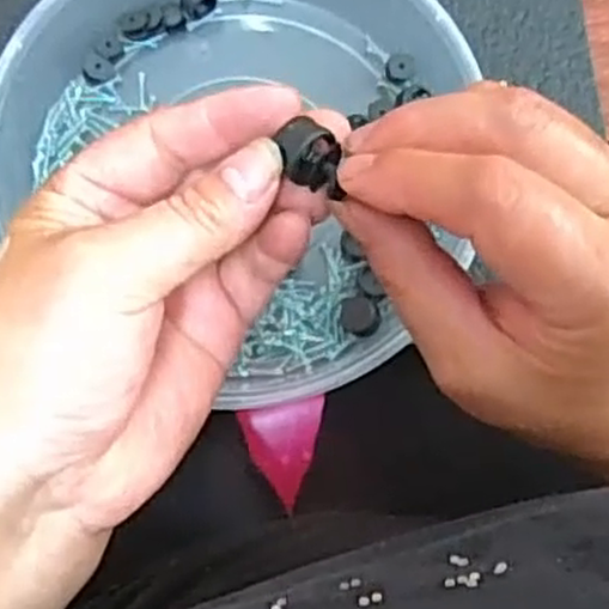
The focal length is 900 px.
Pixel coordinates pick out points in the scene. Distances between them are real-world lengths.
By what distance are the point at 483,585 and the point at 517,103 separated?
0.109 metres

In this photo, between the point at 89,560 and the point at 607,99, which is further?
the point at 607,99

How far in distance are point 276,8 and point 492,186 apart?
292 mm

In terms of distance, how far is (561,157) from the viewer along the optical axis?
21.1 centimetres

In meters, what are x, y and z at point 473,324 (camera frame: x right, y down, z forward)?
(0.044, 0.005, 0.236)

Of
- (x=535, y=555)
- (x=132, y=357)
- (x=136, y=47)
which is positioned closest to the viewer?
(x=535, y=555)

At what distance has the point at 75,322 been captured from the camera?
21.6 cm

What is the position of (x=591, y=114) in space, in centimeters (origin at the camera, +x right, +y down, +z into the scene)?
(14.0, -9.3, 43.8)

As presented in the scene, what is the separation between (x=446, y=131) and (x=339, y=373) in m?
0.182

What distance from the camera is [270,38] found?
0.458 metres

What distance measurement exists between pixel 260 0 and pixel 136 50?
0.069 meters

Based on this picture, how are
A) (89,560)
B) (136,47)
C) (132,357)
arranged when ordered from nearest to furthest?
(132,357) → (89,560) → (136,47)

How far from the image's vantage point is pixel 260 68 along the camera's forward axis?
0.456 metres

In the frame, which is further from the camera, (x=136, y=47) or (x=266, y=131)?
(x=136, y=47)

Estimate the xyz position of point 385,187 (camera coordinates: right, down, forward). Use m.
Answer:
(0.020, -0.028, 0.217)

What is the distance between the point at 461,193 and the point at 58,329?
101 millimetres

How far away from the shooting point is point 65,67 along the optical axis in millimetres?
435

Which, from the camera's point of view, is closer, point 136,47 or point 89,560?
point 89,560

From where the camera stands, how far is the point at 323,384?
0.382 m

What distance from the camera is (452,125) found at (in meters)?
0.218

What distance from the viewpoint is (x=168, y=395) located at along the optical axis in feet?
0.836

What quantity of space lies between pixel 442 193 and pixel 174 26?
29.2cm

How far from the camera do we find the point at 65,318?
217mm
